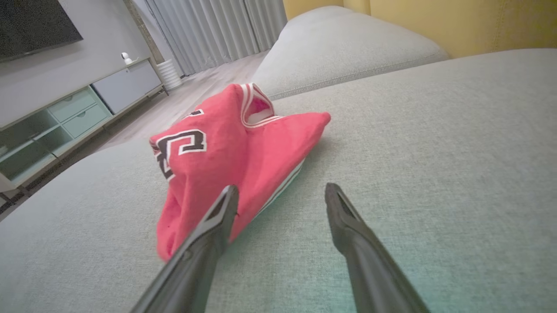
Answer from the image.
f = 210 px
Prompt: What distance separates the point at [137, 61] from the point at [454, 164]? Answer in feet. A rough figure will do. Return JSON.
Response: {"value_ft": 10}

Prompt: What depth does the camera see the point at [137, 61] at? Answer in feet. A rough figure will do. Return JSON.
Response: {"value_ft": 8}

Prompt: Range to the point at [78, 94]? Answer in feet. A rough figure will do. Return JSON.
Response: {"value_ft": 6}

Prompt: Camera distance of the point at [51, 170]? Answer in feet. A rough figure will do. Return JSON.
Response: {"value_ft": 5}

Prompt: Distance between the point at [105, 61] and the point at [51, 170] please
Answer in feet. A rough figure will do. Return JSON.
Response: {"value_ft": 5}

Prompt: Not the pixel distance, the real one: how far is the point at [78, 94] from the point at [94, 51]? Answer in feet. A rough figure will do. Return JSON.
Response: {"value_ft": 3}

